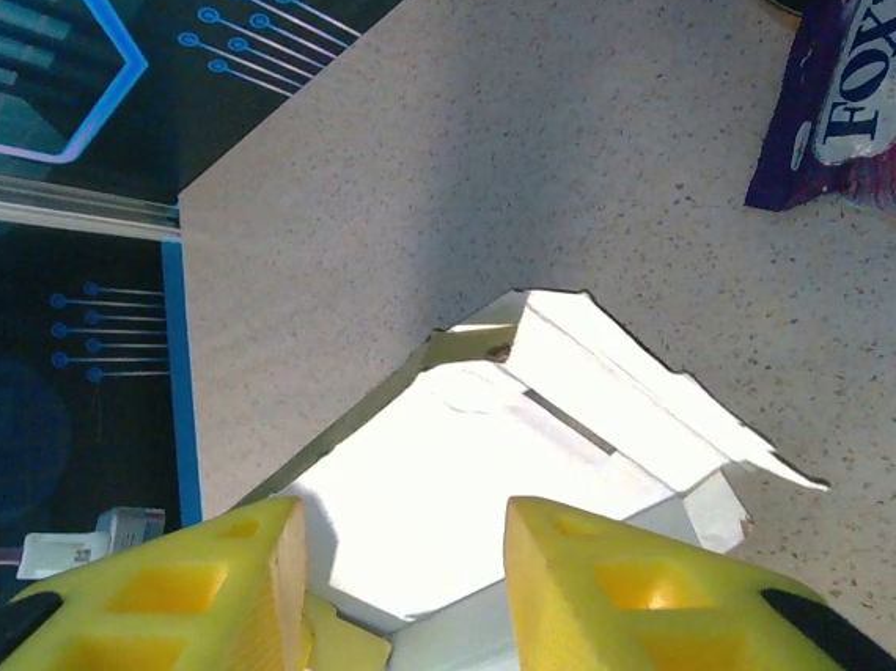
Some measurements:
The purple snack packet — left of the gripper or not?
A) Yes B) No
B) No

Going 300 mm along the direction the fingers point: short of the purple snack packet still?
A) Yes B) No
B) No

